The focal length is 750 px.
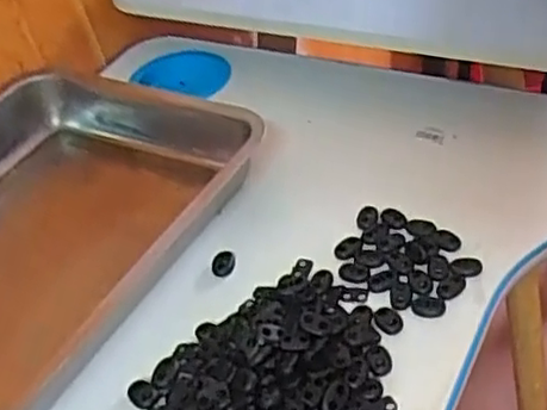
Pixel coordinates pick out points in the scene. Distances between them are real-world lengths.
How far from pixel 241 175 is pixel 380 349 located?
184 mm

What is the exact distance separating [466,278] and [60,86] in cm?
38.3

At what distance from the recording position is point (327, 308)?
484 mm

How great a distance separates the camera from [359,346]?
451 millimetres

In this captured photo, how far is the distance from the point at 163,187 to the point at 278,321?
0.657ft

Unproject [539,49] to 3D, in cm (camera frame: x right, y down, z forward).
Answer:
(24.1, -14.2, 65.7)

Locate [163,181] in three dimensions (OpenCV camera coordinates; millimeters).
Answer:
(-83, -17, 634)

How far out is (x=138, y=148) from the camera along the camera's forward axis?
2.155 ft

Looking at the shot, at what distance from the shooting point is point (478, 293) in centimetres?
47.8

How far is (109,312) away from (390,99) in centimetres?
34.2

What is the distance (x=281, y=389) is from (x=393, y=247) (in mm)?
140

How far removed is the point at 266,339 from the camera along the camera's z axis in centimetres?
45.6

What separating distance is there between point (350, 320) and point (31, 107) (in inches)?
14.21

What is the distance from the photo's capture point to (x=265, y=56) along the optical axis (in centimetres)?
75.7

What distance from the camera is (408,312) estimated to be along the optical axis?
47.3 cm

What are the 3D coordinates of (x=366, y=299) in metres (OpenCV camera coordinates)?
(0.062, 0.063, 0.491)

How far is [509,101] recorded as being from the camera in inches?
25.47

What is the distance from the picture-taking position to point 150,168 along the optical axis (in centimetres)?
65.7
